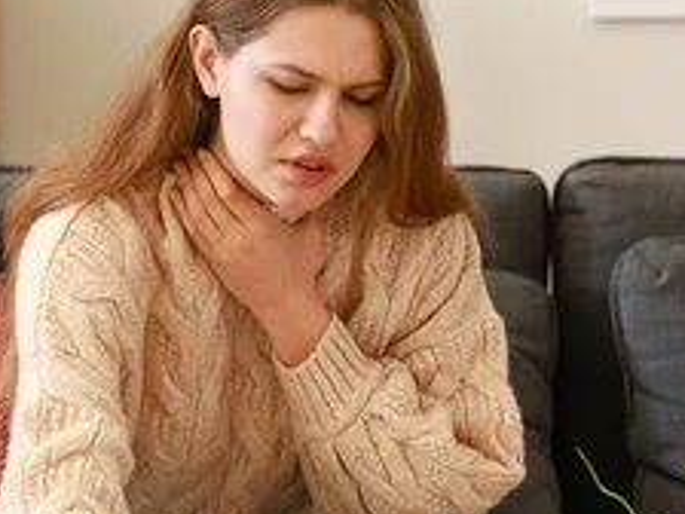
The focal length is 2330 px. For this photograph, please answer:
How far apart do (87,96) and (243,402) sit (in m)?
1.52

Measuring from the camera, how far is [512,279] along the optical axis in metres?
2.59

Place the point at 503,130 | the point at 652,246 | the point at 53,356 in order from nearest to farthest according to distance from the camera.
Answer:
the point at 53,356
the point at 652,246
the point at 503,130

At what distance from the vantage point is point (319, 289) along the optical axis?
200cm

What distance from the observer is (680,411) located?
8.21 ft

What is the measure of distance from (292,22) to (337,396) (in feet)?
1.03

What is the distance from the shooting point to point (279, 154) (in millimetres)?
1810

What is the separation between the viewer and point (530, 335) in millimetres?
2569

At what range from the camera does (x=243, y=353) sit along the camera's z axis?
1974 millimetres

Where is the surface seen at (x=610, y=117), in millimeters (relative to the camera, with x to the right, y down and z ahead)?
(389, -202, 3406)

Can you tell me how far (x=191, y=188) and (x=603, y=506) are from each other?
0.88m

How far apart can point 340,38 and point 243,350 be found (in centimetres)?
32

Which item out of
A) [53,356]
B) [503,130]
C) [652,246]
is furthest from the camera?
[503,130]

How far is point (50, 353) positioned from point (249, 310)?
0.80ft

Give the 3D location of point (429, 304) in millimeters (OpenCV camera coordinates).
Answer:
(75, 41, 2001)

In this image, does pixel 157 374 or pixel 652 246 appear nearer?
pixel 157 374

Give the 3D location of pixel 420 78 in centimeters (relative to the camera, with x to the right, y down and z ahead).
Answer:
(6, -14, 186)

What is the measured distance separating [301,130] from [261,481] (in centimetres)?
35

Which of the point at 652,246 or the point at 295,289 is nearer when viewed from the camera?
the point at 295,289

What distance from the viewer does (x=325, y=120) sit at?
5.84ft

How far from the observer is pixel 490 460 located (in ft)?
6.35

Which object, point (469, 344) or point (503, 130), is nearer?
point (469, 344)

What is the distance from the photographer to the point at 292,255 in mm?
1955
